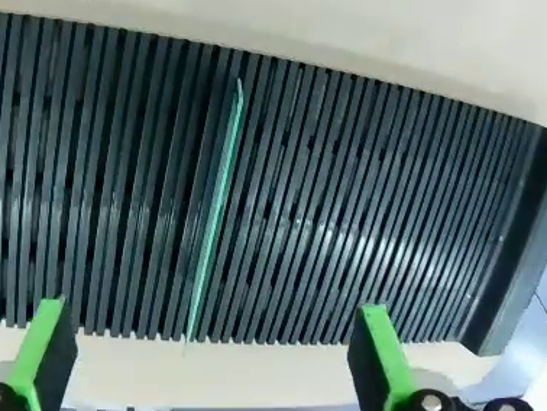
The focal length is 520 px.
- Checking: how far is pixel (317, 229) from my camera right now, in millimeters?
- 310 millimeters.
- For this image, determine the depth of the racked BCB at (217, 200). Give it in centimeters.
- 28.2 centimeters.
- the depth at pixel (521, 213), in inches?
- 13.8 inches.
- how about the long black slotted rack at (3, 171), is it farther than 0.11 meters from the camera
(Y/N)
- Y.
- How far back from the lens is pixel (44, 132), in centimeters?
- 24.1 centimeters.
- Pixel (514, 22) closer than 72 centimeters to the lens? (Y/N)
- Y.
